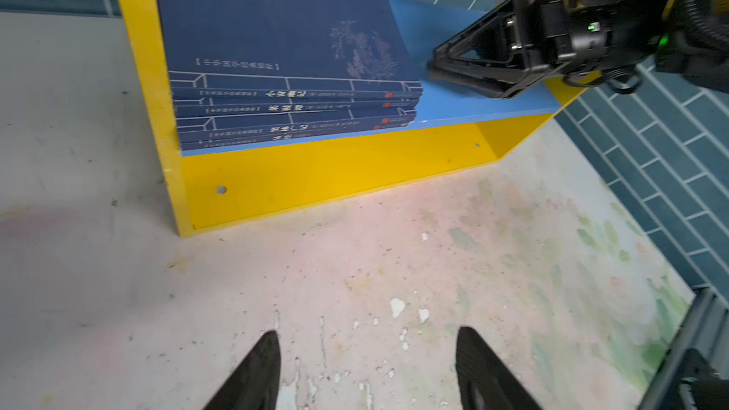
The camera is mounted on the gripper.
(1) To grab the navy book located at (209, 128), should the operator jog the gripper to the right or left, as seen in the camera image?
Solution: left
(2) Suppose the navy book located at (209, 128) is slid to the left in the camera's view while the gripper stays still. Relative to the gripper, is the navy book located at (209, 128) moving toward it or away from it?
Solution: away from it
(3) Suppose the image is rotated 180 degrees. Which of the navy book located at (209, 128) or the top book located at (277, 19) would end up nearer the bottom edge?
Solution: the top book
